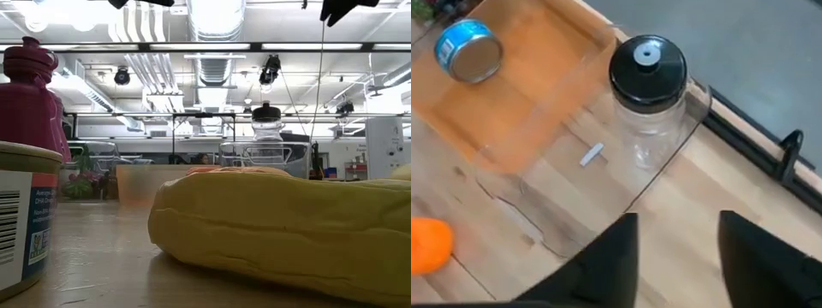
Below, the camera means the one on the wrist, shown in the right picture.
Check whether the blue tin at [467, 48] measures more than 0.16 metres from side to side. Return a boolean. False
Depth of the blue tin at [467, 48] from the viewer, in m? Number only. 0.460
